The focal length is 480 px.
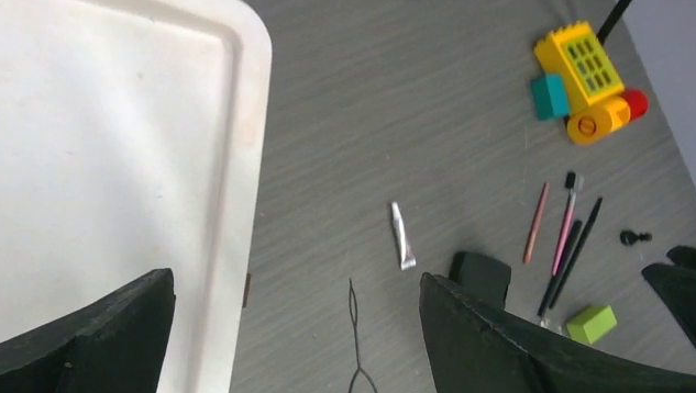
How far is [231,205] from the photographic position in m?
0.21

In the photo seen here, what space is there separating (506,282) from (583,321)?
11.9 centimetres

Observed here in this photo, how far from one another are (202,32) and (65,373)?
0.19 metres

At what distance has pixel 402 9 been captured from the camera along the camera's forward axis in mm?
564

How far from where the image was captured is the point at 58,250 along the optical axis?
0.19 metres

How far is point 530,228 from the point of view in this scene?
23.23 inches

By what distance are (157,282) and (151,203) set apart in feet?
0.30

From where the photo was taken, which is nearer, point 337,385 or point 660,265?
point 660,265

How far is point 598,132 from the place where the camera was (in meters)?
0.60

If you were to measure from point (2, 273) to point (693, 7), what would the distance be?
0.78 metres

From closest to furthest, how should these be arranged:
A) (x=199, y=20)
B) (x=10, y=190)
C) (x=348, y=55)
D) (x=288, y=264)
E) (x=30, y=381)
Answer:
(x=30, y=381) < (x=10, y=190) < (x=199, y=20) < (x=288, y=264) < (x=348, y=55)

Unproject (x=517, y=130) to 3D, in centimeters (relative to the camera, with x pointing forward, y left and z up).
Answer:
(60.2, -20.3, 8.0)

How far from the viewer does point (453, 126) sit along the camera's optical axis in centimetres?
56.8

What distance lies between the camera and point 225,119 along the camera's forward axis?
22.5cm

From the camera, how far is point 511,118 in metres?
0.60

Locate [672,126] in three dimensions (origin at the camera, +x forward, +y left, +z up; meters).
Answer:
(0.718, -0.456, 0.097)

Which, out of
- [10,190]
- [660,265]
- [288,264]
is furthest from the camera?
[288,264]

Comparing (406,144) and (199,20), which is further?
(406,144)

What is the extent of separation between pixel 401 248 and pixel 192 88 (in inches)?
13.33

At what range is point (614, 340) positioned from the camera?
0.61 metres

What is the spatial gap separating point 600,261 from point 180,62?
584 millimetres

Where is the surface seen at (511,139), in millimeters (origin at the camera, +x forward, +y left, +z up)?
(598, -196, 68)

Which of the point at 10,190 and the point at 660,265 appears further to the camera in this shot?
the point at 660,265
